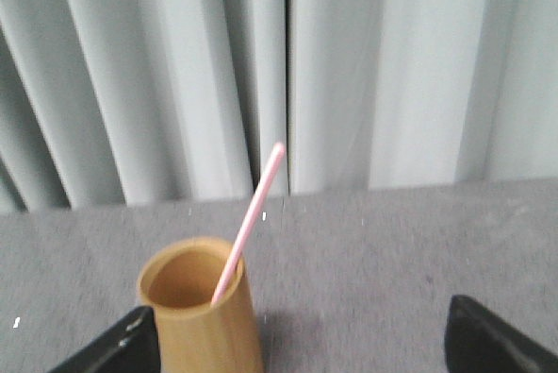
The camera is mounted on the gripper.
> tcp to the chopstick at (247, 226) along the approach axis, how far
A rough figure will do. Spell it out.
eight inches
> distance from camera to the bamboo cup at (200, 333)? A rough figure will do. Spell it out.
twelve inches
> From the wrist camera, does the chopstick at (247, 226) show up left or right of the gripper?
left
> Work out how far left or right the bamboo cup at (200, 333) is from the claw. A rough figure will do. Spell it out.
left three inches
